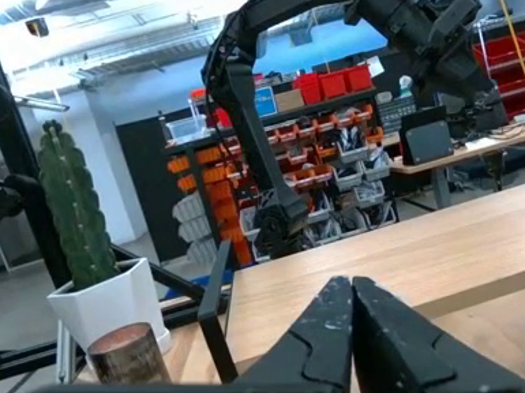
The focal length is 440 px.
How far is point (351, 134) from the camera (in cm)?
239.0
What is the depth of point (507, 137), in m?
2.482
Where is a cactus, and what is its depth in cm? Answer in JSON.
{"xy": [66, 179], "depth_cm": 61.1}
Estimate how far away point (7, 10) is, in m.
3.851
